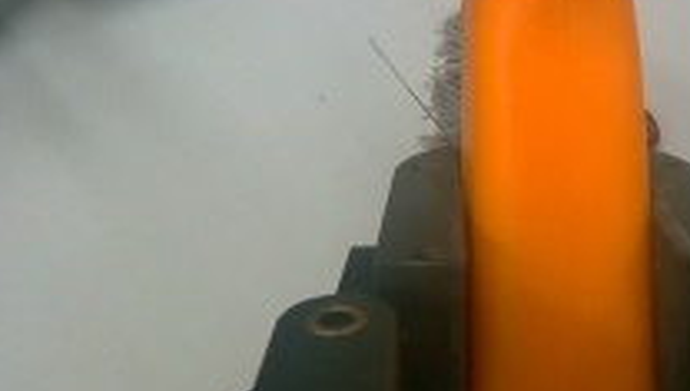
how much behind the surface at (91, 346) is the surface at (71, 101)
67 millimeters.
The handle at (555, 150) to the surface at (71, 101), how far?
292 millimeters.
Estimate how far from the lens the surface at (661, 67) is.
218 millimeters.
